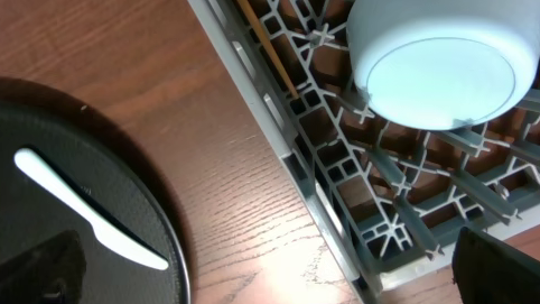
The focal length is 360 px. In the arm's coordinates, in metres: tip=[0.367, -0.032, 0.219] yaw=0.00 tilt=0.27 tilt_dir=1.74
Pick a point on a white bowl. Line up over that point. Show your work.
White bowl: at (449, 14)
Going straight down, the gripper lands at: (280, 149)
Offset right in the picture ~ 0.086 m
Offset up in the picture ~ 0.076 m
Picture right, in the arm's axes = (cos(yaw), sin(yaw)) = (cos(0.00), sin(0.00)) = (1.000, 0.000)
Picture up, in the arm's axes = (-sin(yaw), cos(yaw)) = (0.000, 1.000)
Move = offset right * picture right + offset up * picture up = 0.086 * (1.000, 0.000) + 0.076 * (0.000, 1.000) = (0.086, 0.076) m
Goal = tip + move = (0.367, -0.032) + (0.086, 0.076) = (0.453, 0.044) m
Length of the move = sqrt(0.086**2 + 0.076**2) = 0.115 m
Lined up before the move (within 0.02 m)? 0.115 >= 0.02, so no
